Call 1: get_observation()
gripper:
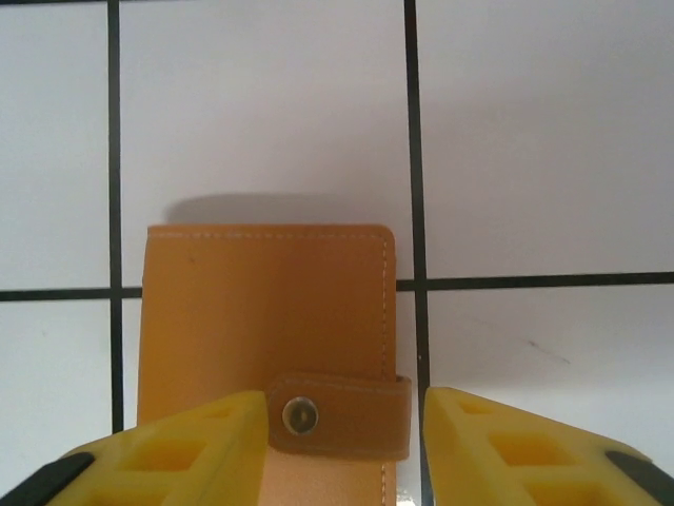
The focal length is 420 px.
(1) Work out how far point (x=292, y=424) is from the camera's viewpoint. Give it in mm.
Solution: approximately 104 mm
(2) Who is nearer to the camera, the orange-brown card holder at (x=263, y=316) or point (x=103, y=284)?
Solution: the orange-brown card holder at (x=263, y=316)
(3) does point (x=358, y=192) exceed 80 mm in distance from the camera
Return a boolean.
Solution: true
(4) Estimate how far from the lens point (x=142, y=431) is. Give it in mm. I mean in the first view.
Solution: approximately 71 mm
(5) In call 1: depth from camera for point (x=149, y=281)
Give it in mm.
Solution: approximately 114 mm
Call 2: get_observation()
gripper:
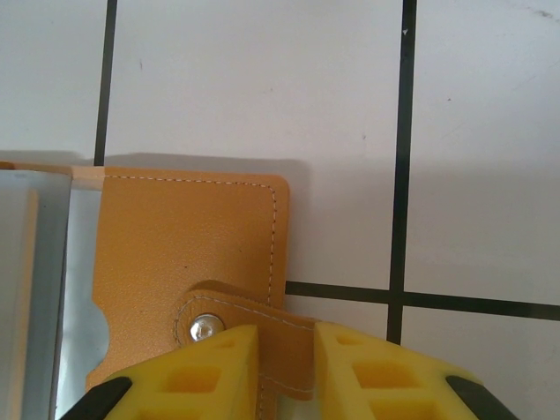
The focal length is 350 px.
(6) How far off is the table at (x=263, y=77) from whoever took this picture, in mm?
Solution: approximately 109 mm
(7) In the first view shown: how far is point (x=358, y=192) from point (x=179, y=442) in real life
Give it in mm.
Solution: approximately 90 mm
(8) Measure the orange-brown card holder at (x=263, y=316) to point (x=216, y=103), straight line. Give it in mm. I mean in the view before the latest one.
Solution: approximately 75 mm
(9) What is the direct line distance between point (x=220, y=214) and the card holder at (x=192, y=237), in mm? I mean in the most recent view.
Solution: approximately 10 mm
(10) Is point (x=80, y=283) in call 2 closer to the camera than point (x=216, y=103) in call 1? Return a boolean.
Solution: true
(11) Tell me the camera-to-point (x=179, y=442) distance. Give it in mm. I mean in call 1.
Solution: approximately 71 mm
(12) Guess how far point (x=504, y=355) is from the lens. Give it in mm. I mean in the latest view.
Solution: approximately 92 mm
